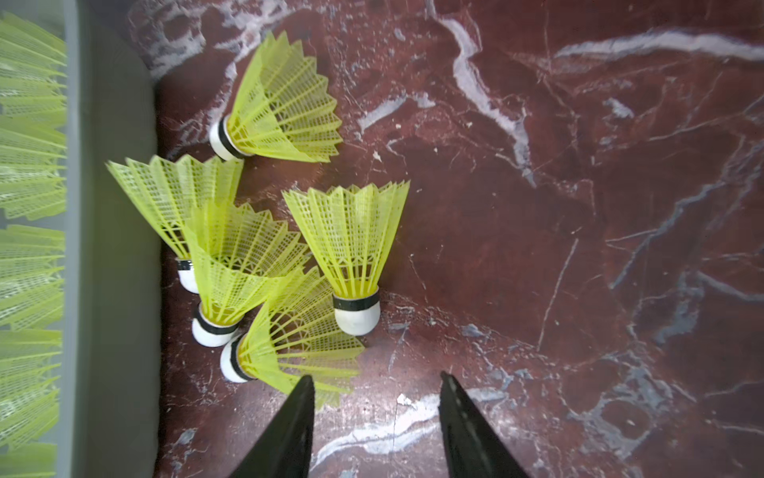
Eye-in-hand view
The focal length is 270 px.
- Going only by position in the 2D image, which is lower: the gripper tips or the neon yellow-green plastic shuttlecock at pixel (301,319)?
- In the 2D image, the gripper tips appear lower than the neon yellow-green plastic shuttlecock at pixel (301,319).
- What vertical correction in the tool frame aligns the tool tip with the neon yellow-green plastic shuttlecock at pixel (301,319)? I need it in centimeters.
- The gripper's vertical error to the neon yellow-green plastic shuttlecock at pixel (301,319), expressed in its own frame, is 3.1 centimeters down.
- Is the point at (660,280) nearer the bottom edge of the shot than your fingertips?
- No.
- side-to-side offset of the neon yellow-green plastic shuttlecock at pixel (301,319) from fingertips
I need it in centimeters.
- For the neon yellow-green plastic shuttlecock at pixel (301,319): 4.8 centimeters left.
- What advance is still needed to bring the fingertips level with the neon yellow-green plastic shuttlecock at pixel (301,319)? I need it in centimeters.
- Around 6.6 centimeters forward.
